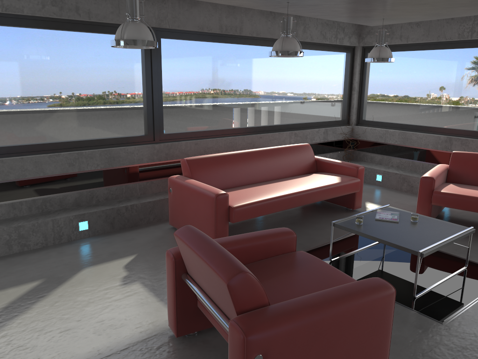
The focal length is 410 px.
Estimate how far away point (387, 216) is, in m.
4.412
